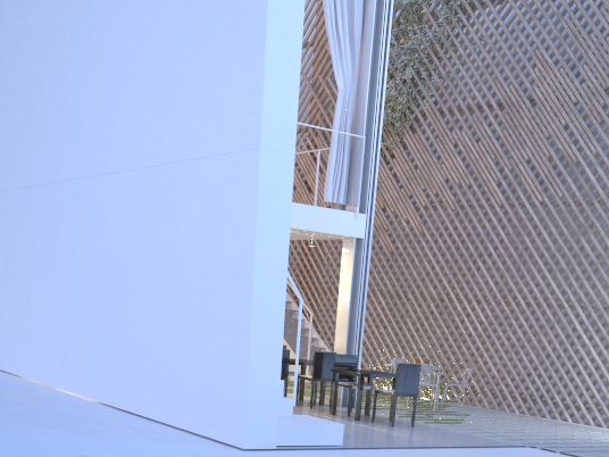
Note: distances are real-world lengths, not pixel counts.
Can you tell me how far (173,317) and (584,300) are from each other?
12.6 ft

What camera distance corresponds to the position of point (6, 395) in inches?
254

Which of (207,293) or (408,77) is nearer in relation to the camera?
(207,293)

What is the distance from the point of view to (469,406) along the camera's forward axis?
27.8 feet

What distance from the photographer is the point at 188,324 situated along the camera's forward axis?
211 inches

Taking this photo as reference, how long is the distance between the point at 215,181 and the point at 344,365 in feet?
7.32

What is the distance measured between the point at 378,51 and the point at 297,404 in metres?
2.46

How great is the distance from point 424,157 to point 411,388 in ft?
11.6

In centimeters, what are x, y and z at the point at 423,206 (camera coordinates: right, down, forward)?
(110, -18, 947)

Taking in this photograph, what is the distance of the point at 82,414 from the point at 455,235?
443 cm

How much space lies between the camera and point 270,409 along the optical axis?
4.84 m

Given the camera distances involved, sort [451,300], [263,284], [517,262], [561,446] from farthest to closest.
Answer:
1. [451,300]
2. [517,262]
3. [561,446]
4. [263,284]

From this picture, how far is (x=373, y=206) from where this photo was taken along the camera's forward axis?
7556 mm

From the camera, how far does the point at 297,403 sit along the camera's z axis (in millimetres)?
7463

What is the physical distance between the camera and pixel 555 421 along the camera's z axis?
7.73 m

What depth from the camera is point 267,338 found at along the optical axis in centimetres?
485

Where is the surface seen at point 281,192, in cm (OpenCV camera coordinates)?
(-11, -15, 491)

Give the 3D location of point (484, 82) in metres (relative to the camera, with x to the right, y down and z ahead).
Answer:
(1.54, -1.14, 9.18)

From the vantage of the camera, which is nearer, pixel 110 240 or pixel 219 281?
pixel 219 281

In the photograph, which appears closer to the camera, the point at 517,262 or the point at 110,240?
the point at 110,240

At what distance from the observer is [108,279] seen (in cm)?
633

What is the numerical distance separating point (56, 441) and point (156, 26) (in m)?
2.38

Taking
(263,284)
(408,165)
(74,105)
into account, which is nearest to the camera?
(263,284)
